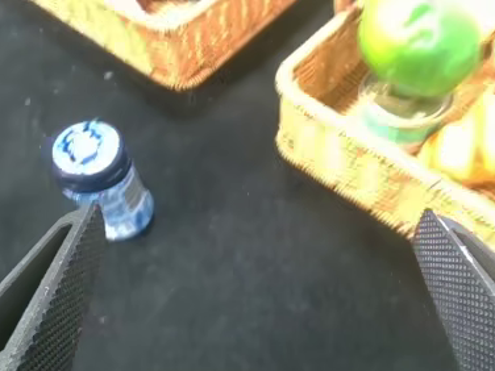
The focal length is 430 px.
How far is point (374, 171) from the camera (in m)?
0.279
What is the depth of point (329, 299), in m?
0.291
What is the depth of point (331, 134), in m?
0.283
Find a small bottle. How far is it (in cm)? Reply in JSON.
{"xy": [96, 176], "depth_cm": 25.9}
